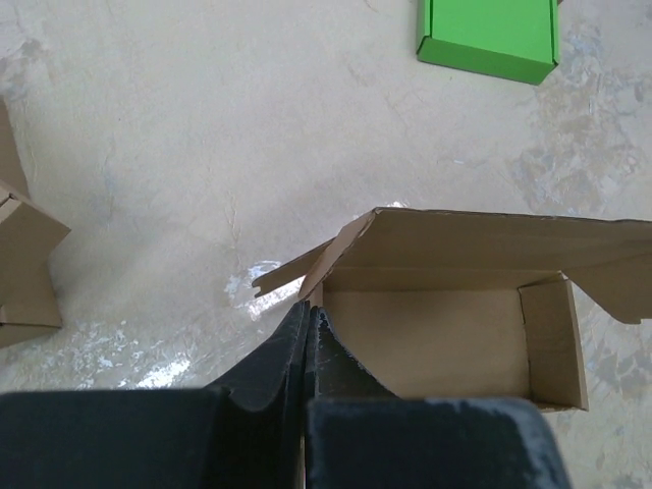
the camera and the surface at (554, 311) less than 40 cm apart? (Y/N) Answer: Y.
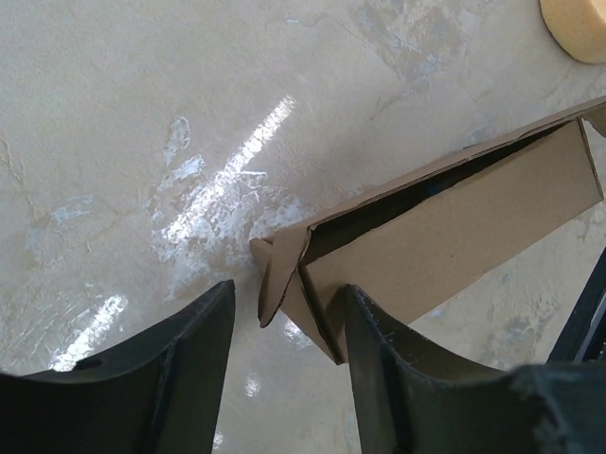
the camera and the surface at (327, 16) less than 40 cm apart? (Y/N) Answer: Y.
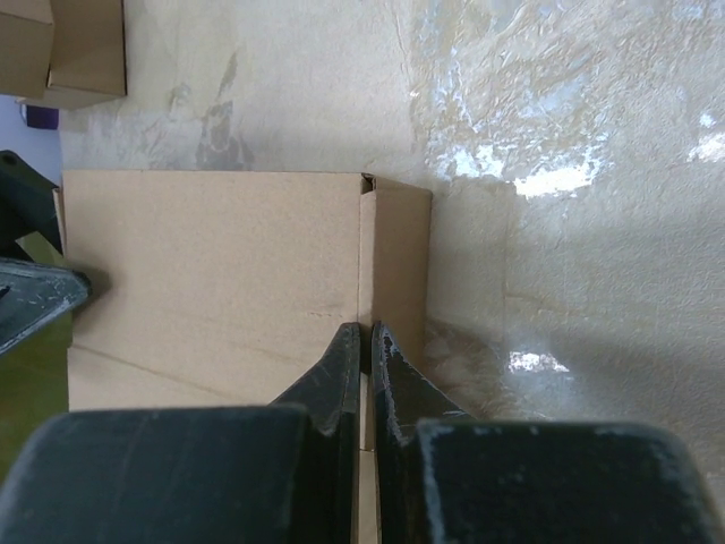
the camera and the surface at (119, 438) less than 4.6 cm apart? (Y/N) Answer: Y.
